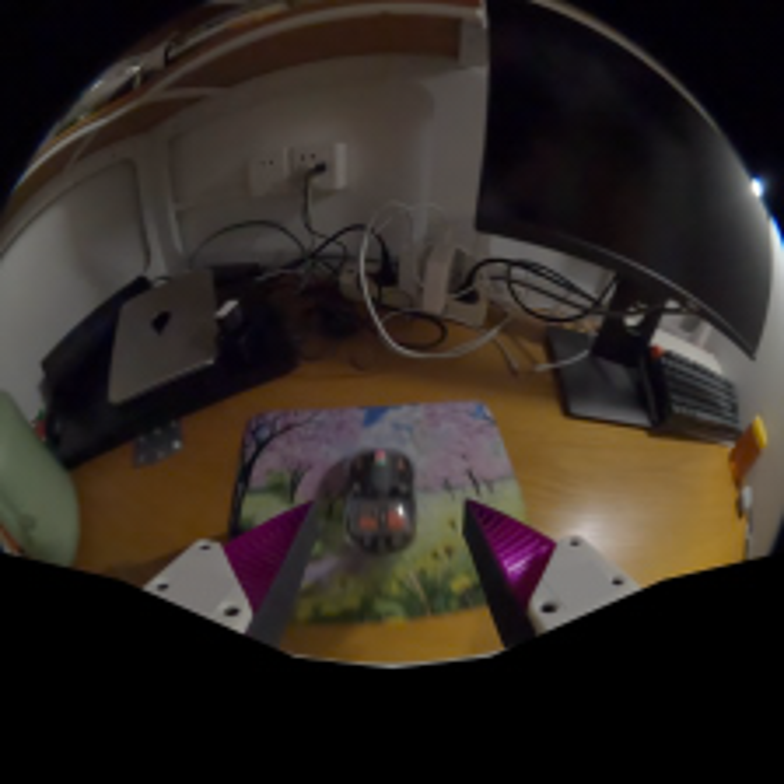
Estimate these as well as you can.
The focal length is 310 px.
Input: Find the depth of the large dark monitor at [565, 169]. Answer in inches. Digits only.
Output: 6.8
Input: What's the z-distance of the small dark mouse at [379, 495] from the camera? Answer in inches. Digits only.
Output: 8.5
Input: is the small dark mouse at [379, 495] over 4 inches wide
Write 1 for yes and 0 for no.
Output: 0
